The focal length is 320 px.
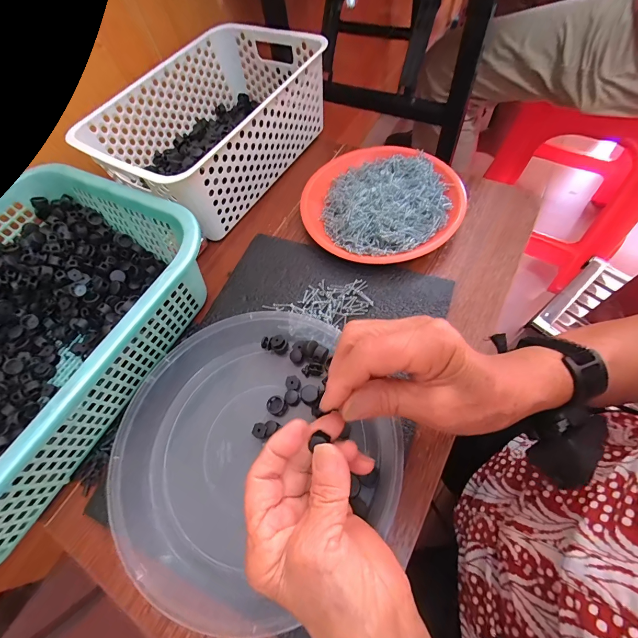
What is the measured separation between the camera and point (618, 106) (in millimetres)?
514

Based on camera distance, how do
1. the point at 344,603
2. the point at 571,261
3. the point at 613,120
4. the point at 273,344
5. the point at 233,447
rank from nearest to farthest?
the point at 344,603 < the point at 233,447 < the point at 273,344 < the point at 613,120 < the point at 571,261

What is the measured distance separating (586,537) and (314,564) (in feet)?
0.623

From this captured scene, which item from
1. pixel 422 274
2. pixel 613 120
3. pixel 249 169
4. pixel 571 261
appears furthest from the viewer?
pixel 571 261

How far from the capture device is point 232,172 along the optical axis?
376 millimetres

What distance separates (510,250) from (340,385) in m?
0.308

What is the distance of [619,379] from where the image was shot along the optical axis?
0.778 feet

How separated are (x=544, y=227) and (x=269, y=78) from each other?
111.6 cm

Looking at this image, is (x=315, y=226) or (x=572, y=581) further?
(x=315, y=226)

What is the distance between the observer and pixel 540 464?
226 mm

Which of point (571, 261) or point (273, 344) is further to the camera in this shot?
point (571, 261)

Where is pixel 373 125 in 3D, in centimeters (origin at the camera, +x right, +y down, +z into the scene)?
(18.1, -63.9, 106.1)

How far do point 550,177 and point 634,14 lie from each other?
0.589 metres

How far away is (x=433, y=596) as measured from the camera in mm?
359

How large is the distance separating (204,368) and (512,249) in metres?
0.372

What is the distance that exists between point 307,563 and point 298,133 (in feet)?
1.559

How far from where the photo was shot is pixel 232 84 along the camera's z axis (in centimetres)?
52.2

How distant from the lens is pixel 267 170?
16.92 inches

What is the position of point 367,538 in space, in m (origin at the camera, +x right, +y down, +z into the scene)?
(0.029, 0.133, 0.194)

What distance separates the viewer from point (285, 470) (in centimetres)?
20.6

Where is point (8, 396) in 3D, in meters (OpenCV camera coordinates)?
(-0.319, 0.080, 0.330)

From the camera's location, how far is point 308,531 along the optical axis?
6.72 inches
